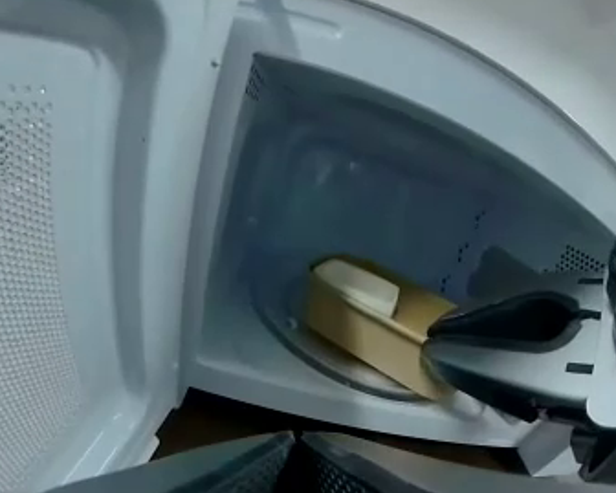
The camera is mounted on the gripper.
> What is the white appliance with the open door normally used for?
heating food
> Tell me the distance between the camera and the tan food container near (369, 321). I need it in centimetres. Leave out the unit.
19.1
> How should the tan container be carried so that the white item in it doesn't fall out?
keep it level and steady
> farther from camera: the spot at pixel (459, 455) or the spot at pixel (85, 228)?
spot at pixel (459, 455)
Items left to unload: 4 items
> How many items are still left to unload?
4 items
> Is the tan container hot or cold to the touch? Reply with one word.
Unknown
